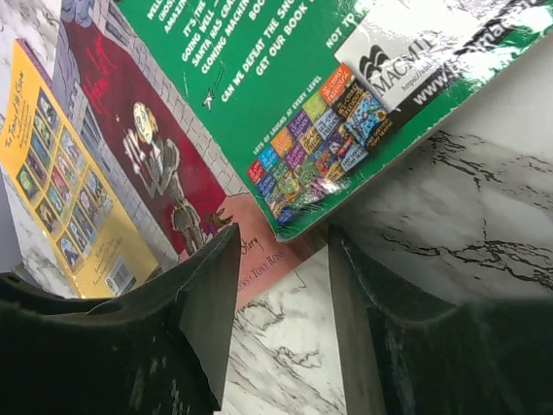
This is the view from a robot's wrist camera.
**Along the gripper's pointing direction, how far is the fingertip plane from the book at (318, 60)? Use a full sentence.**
The forward offset of the book at (318, 60) from the gripper's fingertips along the gripper's axis is 1.5 centimetres.

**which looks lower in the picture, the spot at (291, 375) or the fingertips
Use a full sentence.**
In the picture, the spot at (291, 375) appears lower than the fingertips.

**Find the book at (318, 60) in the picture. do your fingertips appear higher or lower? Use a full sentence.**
The fingertips are lower in the picture.

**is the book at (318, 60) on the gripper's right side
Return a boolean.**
true

